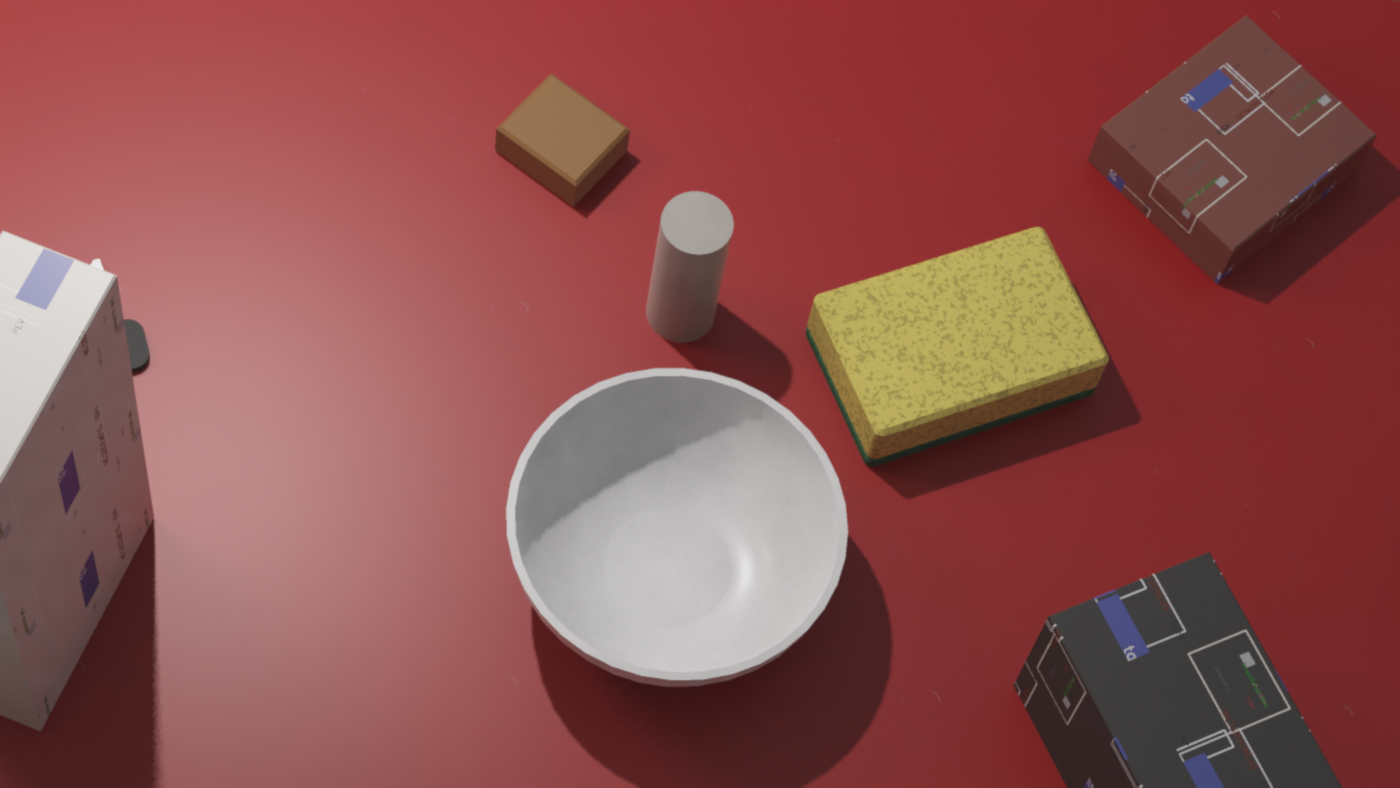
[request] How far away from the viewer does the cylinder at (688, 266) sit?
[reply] Approximately 111.1 cm
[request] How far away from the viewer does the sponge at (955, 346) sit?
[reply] Approximately 114.1 cm
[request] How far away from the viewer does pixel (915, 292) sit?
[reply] Approximately 115.0 cm
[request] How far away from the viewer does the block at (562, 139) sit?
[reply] Approximately 117.9 cm
